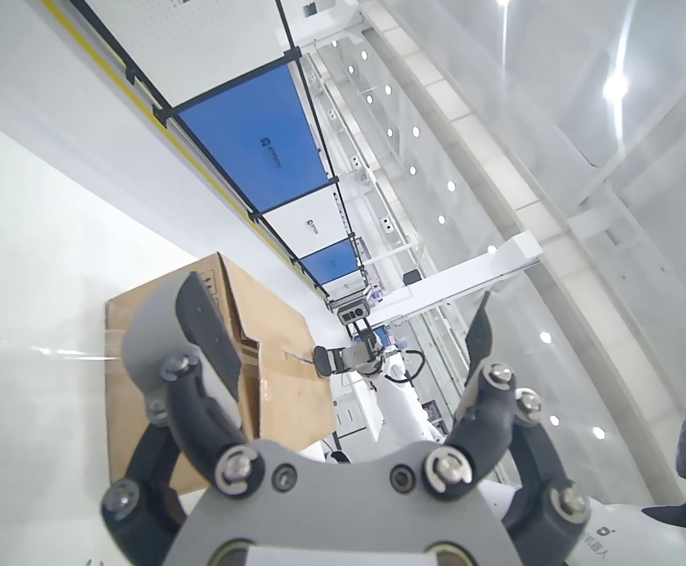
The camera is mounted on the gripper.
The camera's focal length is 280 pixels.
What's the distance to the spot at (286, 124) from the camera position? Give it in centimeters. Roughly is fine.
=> ~245cm
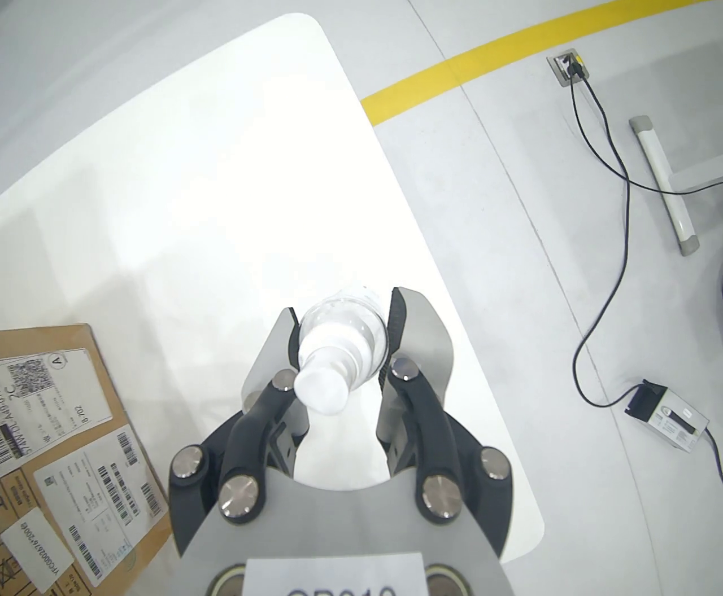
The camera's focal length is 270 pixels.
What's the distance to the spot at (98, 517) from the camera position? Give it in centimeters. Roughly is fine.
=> ~21cm
